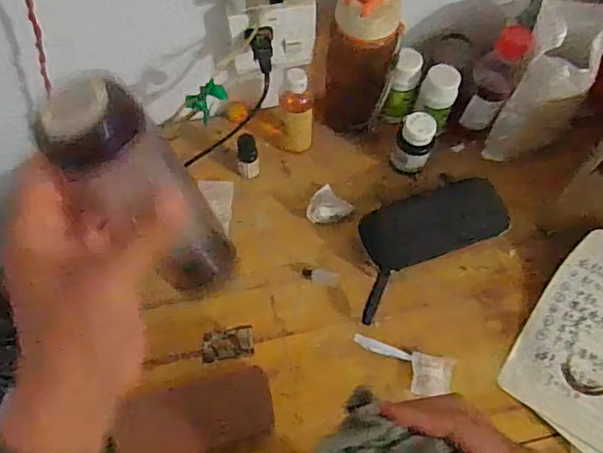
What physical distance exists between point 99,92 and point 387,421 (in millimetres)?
252

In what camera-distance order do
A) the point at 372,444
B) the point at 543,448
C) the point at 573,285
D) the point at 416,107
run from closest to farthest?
the point at 372,444, the point at 543,448, the point at 573,285, the point at 416,107

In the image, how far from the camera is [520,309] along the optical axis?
1.840 ft

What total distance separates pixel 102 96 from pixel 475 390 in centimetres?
44.3

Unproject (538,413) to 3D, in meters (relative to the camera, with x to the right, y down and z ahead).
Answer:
(0.230, 0.181, 0.515)

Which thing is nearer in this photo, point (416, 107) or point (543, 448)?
point (543, 448)

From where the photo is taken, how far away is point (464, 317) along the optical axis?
0.565 m

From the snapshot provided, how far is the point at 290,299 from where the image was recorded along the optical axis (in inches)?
22.01

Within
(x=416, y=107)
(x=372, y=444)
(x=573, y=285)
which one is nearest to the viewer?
(x=372, y=444)

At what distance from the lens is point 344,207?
0.585m

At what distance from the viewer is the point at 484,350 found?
54.6 centimetres

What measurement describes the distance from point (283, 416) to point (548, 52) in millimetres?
438

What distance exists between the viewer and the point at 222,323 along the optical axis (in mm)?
542

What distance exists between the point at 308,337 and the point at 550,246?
280 mm

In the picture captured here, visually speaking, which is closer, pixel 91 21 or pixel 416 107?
pixel 91 21

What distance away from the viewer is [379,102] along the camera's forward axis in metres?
0.597

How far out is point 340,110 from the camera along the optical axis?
24.65 inches

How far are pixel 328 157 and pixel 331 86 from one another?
3.30 inches

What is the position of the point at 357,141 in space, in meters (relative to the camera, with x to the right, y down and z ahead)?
(0.068, -0.103, 0.643)

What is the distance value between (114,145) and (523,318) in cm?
45.9

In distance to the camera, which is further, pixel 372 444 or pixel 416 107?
pixel 416 107

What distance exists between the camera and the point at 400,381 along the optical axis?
0.524m

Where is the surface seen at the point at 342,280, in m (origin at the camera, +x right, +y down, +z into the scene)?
(0.044, 0.058, 0.564)
